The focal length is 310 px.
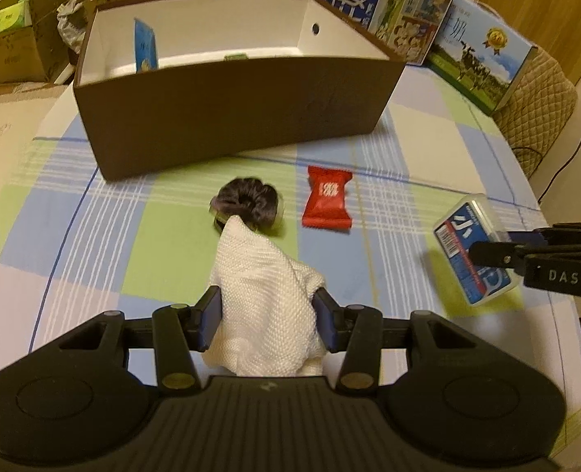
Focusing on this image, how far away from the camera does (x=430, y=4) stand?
0.414 meters

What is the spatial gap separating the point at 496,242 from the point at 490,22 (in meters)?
0.544

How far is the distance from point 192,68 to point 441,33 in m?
0.598

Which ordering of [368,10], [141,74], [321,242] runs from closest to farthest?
1. [141,74]
2. [321,242]
3. [368,10]

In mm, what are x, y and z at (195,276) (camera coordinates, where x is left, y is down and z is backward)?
(77, 34, -240)

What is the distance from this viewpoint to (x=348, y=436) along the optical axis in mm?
47

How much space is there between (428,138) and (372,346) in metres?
0.424

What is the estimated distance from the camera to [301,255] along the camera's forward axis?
0.888 ft

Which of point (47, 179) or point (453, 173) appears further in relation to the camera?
point (453, 173)

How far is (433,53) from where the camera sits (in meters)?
0.548

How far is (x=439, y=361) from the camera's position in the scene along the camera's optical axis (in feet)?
0.214

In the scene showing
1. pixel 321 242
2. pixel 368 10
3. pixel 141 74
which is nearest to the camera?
pixel 141 74

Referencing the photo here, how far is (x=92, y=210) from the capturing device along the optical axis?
0.815 ft

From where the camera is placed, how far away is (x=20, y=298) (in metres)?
0.187

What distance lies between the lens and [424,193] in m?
0.346

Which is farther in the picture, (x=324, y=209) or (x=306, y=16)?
(x=306, y=16)

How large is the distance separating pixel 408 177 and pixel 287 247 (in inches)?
7.47

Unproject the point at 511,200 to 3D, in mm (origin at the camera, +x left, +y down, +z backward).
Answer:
(-336, -49, -373)

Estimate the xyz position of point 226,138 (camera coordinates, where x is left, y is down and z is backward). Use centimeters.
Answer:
(6.4, -9.7, -29.1)

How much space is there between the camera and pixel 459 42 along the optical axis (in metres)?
0.482

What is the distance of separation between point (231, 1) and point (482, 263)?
462 mm

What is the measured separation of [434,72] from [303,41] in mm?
335
